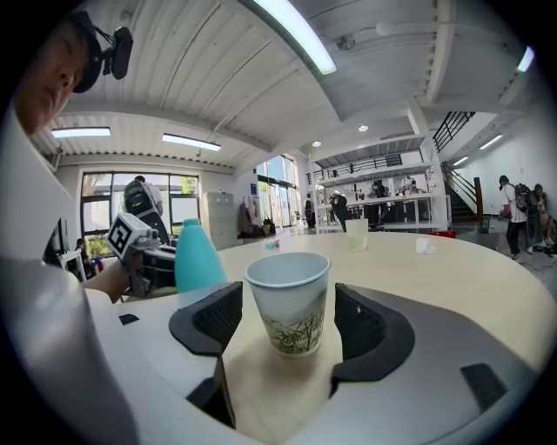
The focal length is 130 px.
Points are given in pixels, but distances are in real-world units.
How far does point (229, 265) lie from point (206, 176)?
454.7 centimetres

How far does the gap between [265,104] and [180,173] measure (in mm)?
3339

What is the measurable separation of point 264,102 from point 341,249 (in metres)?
2.616

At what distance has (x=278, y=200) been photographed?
583.2cm

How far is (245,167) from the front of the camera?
4207 mm

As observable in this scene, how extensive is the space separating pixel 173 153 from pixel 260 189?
3.371m

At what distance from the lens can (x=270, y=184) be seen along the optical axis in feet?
18.291

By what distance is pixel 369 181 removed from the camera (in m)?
2.195

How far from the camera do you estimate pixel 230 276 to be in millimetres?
301

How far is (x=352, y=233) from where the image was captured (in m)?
0.415

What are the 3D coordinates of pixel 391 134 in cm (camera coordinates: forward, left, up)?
(499.6, -571.9, 462.8)

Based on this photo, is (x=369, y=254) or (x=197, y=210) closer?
(x=369, y=254)

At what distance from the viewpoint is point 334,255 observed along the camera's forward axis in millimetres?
401

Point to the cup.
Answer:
(287,300)

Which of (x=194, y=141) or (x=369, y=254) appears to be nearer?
(x=369, y=254)

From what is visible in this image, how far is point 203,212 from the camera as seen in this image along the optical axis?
12.294 feet

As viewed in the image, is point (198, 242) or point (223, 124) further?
point (223, 124)

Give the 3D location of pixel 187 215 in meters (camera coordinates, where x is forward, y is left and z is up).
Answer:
(3.643, 3.042, 0.173)
